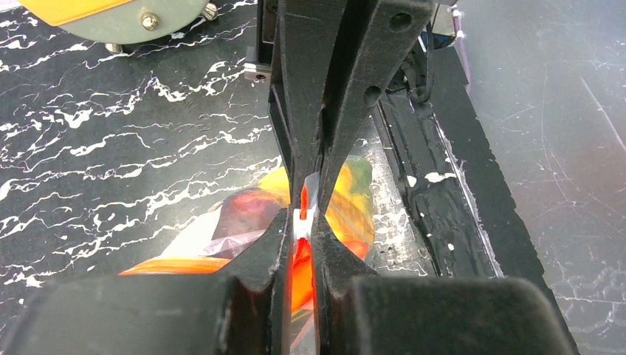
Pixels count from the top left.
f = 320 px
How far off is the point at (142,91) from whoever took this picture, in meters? 0.472 meters
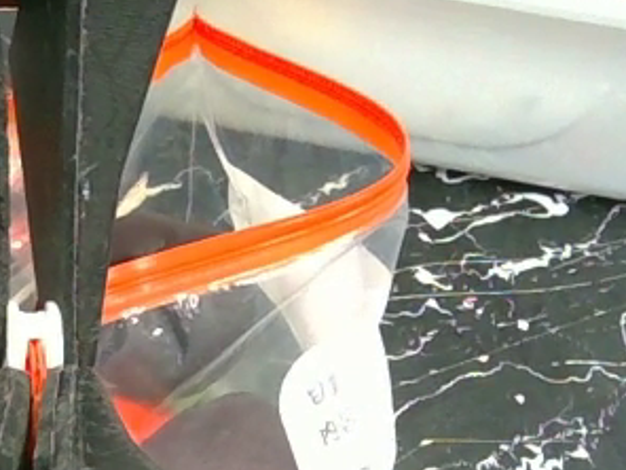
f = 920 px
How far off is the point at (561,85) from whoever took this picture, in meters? 0.528 meters
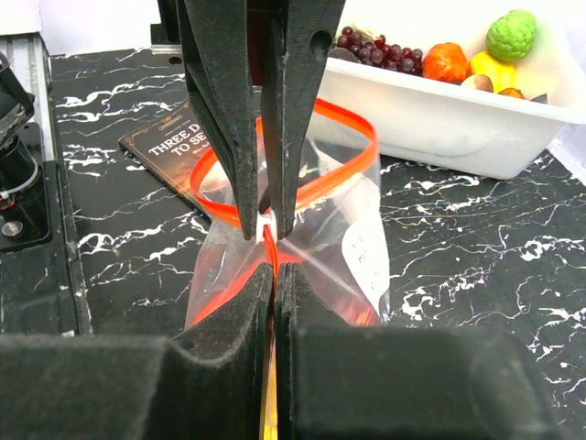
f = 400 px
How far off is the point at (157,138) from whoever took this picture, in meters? 0.534 meters
